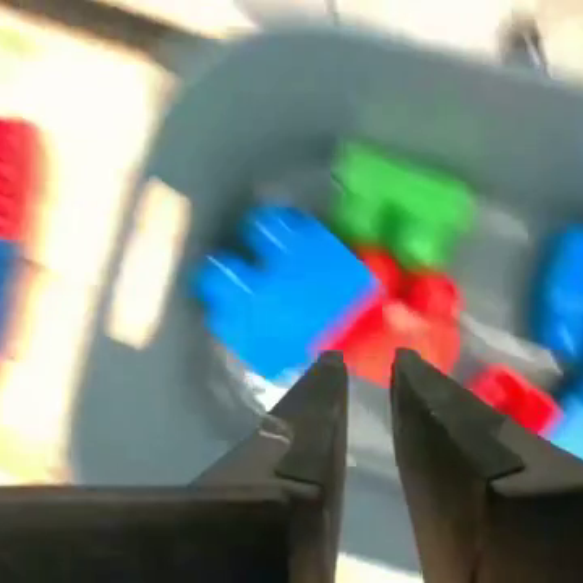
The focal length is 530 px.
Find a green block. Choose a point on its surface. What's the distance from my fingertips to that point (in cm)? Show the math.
Where the fingertips would meet: at (379, 376), depth ≈ 10.9 cm
Green block: at (404, 209), depth ≈ 24.8 cm
Ahead = object depth − fingertip depth = 24.8 − 10.9 = 13.9 cm
Right of the fingertips ≈ 2.5 cm
Down from the fingertips ≈ -5.5 cm
Distance = √(ahead² + right² + down²) = √(13.9² + 2.5² + (-5.5)²) = 15.2 cm
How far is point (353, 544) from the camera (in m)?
0.215
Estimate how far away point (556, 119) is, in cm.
17.9
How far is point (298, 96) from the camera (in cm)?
20.2
